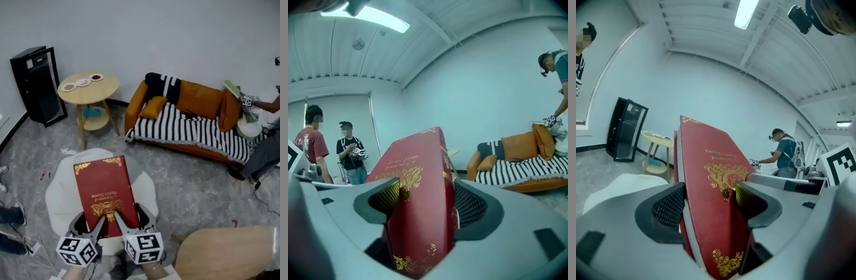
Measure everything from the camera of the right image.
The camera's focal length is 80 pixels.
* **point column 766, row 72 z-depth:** 150 cm
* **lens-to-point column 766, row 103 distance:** 181 cm
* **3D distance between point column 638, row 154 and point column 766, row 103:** 327 cm
